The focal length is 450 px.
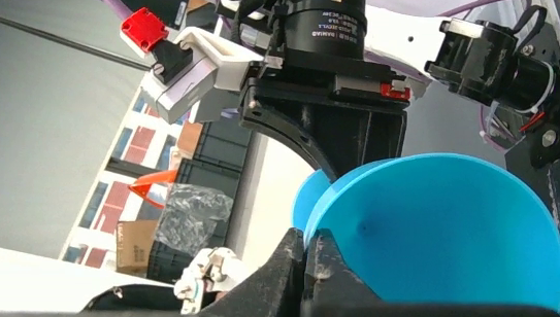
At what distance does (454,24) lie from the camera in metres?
0.479

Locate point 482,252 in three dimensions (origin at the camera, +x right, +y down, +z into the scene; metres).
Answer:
(0.073, 0.034, 0.153)

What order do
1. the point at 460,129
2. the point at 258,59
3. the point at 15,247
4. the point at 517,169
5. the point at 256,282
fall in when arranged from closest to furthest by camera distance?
the point at 256,282 < the point at 258,59 < the point at 517,169 < the point at 460,129 < the point at 15,247

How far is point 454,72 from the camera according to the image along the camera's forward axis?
1.568 ft

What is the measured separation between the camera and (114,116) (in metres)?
2.960

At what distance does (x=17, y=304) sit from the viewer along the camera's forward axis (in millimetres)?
2121

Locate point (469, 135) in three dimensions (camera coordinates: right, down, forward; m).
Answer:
(0.290, -0.036, 0.658)

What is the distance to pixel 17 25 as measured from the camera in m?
3.196

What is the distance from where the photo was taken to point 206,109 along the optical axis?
1.082m

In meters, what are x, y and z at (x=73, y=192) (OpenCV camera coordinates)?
(-1.141, 0.197, 2.627)

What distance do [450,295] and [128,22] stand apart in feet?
0.700

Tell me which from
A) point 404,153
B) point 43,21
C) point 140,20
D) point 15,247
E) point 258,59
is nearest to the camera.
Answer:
point 140,20

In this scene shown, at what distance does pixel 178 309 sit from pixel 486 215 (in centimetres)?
117.0

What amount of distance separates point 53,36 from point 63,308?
6.232 feet

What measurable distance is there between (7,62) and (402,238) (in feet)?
11.112

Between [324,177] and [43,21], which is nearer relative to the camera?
[324,177]

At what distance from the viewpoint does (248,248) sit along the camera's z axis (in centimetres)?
228.8

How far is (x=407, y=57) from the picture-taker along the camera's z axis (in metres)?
0.508

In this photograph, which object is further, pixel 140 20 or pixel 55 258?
pixel 55 258

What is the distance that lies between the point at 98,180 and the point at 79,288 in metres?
0.705

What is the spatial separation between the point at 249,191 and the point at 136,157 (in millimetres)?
810

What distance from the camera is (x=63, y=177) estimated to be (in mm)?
2665

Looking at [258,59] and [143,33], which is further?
[258,59]
